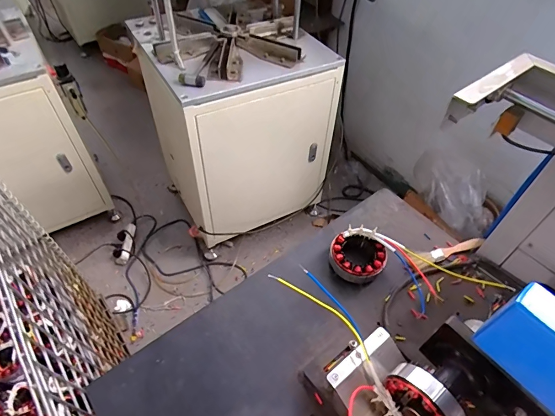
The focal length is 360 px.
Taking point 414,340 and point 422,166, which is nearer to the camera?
point 414,340

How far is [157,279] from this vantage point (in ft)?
4.757

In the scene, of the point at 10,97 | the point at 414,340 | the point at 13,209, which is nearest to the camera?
the point at 414,340

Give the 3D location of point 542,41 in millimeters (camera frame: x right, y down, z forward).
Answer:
(871, -546, 1199)

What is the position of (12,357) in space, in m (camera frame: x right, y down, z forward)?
(-0.629, 0.356, 0.858)

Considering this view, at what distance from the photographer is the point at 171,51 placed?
108.0cm

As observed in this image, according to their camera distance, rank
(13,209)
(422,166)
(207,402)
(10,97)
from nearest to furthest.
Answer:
(207,402)
(13,209)
(10,97)
(422,166)

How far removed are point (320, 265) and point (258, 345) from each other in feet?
0.539

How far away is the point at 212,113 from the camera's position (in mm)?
1049

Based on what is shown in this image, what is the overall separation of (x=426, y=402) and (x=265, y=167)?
1052 mm

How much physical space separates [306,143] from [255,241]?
48.5 centimetres

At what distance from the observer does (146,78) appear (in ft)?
4.388

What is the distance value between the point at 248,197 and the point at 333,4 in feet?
2.884

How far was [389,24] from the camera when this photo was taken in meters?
1.616

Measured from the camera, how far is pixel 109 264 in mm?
1484

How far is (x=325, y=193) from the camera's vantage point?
1693 millimetres

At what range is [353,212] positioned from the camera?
67.7 centimetres

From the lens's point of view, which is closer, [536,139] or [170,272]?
[536,139]

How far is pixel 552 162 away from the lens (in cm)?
46.1

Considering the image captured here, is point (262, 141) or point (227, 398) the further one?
point (262, 141)

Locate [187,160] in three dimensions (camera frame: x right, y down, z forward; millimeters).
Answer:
(-369, -194, 1485)

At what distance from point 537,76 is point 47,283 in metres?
0.985

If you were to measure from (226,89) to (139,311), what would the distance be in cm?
89.0
